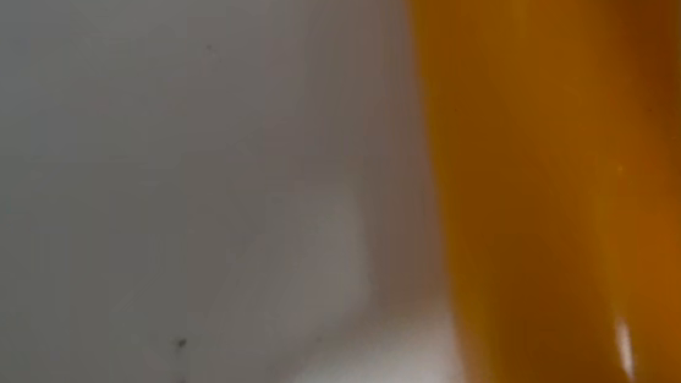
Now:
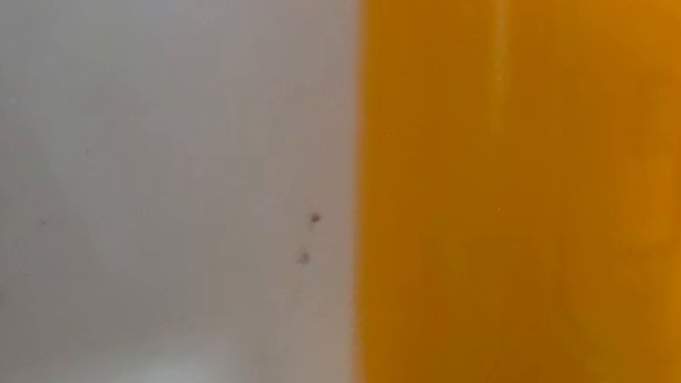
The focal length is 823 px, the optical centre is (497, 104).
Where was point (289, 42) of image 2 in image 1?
[108, 184]
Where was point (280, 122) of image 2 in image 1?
[122, 264]
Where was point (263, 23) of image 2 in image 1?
[76, 174]
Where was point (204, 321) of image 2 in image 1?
out of view
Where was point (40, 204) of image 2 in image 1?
out of view
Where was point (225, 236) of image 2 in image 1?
out of view
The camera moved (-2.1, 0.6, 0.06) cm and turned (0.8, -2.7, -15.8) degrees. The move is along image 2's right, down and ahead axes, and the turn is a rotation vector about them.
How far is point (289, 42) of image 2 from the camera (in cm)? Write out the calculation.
Same point in image 1: (108, 184)
Lens distortion: small
Without the rotation = (108, 184) rotated by (-0.8, 2.7, 15.8) degrees = (145, 92)
Shift in x = 145 - 289 = -144 px
Pixels from centre = 145 - 497 = -352 px
Depth = (focal length * move right - pixels from centre * move ahead) / shift = (823 * (-2.1) - (-352) * 0.06) / (-144) = (-1728.3 - (-21.12)) / (-144) = -1707.18 / (-144) = 11.9 cm
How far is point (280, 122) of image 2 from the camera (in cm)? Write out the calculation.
Same point in image 1: (122, 264)
Lens distortion: small, but non-square pixels can throw off triangulation
Estimated depth: about 12.1 cm
